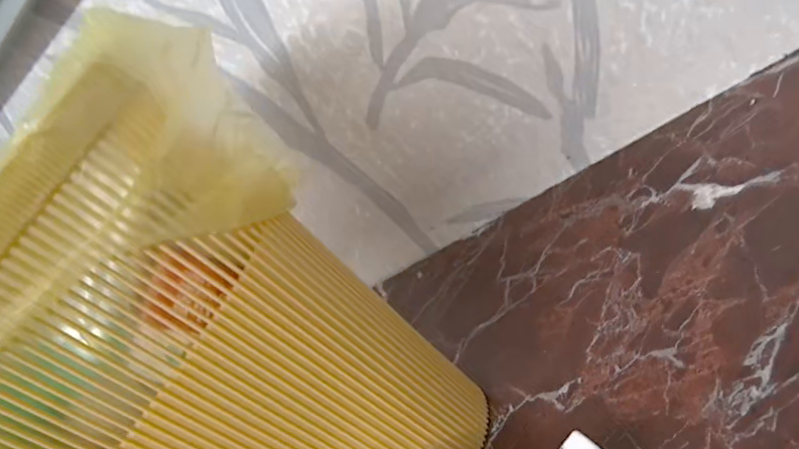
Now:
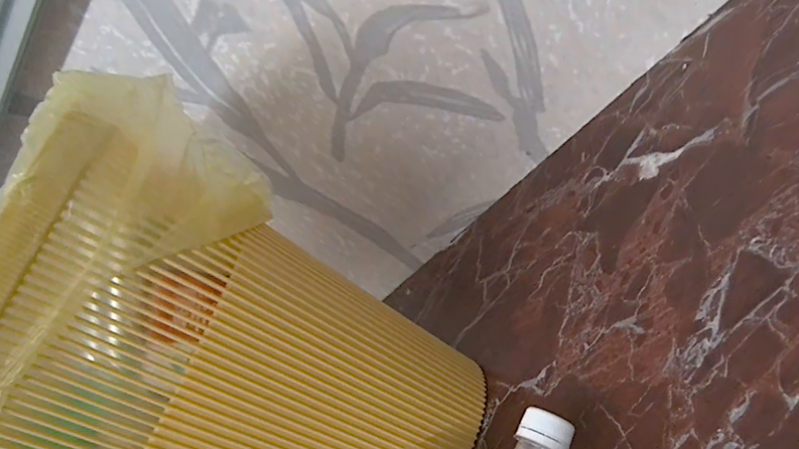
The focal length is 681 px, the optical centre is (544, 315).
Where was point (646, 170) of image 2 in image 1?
[700, 200]
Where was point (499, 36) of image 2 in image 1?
[564, 34]
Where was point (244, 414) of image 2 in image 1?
[258, 380]
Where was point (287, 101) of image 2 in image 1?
[331, 57]
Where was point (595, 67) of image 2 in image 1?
[656, 85]
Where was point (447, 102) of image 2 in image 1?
[497, 90]
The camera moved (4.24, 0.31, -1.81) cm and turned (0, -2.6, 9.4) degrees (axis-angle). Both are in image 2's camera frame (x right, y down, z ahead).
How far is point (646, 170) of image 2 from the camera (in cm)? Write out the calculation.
Same point in image 1: (700, 200)
Lens distortion: small, but non-square pixels can throw off triangulation
Depth by eye ≈ 48.0 cm
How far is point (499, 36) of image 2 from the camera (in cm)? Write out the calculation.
Same point in image 1: (564, 34)
Lens distortion: small, but non-square pixels can throw off triangulation
Depth by eye ≈ 55.4 cm
